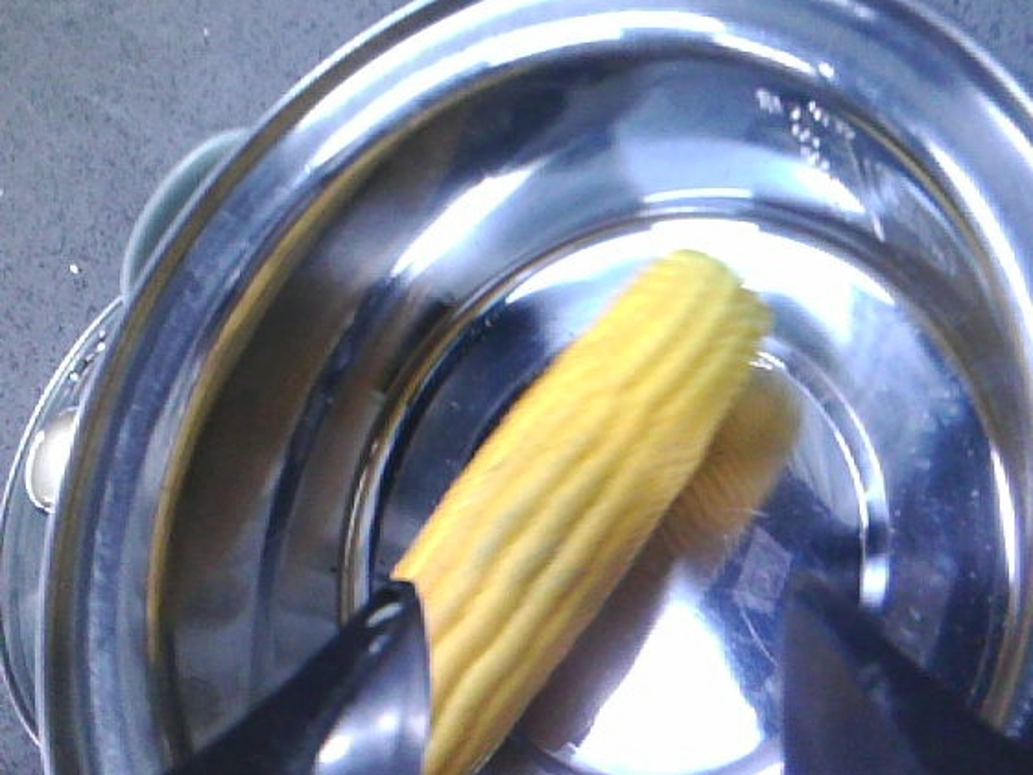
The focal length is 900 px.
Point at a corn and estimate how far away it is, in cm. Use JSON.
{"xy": [530, 539], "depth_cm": 20.3}
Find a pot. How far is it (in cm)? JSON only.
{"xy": [439, 207], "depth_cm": 24.5}
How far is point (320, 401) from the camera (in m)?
0.256
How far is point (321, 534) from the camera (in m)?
0.260
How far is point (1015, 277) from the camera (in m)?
0.141
